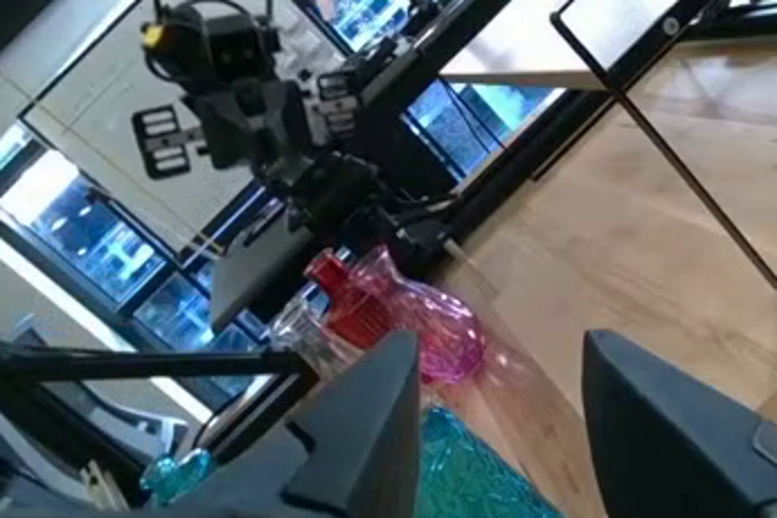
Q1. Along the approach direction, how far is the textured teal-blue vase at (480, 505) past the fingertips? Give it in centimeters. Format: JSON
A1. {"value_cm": 16.5}

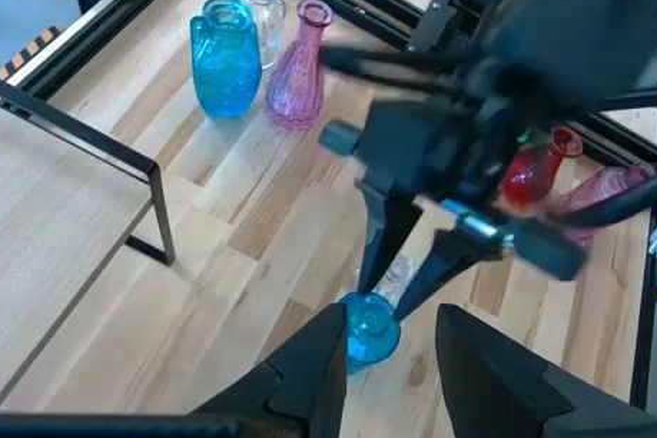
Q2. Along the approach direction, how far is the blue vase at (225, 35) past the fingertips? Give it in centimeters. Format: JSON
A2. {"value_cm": 38.7}

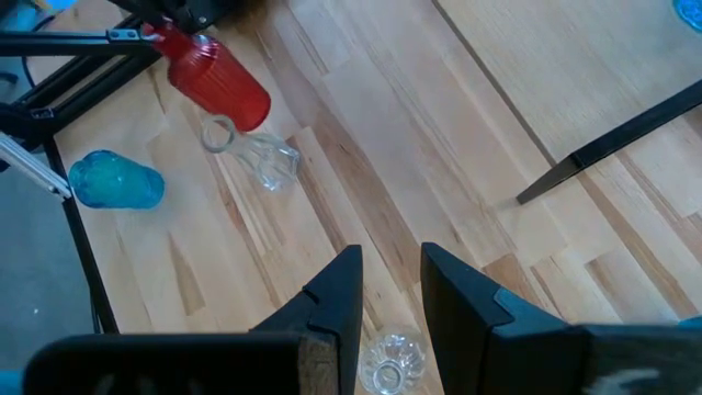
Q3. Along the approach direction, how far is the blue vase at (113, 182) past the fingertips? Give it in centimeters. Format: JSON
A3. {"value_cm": 30.0}

